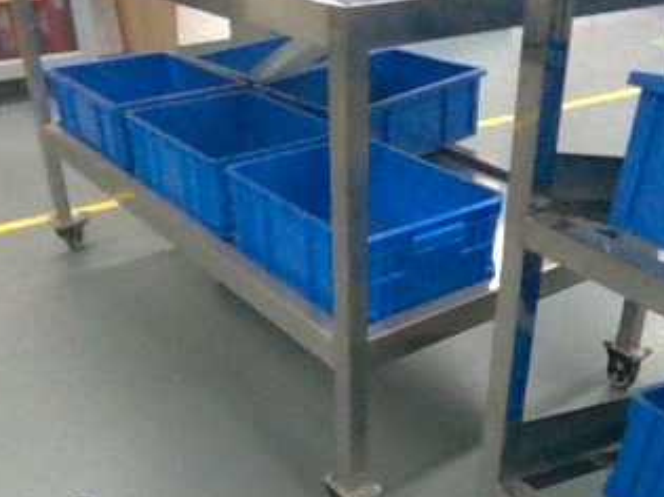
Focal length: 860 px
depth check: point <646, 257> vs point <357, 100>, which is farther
point <357, 100>
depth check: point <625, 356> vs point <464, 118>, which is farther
point <464, 118>
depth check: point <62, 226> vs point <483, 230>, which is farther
point <62, 226>
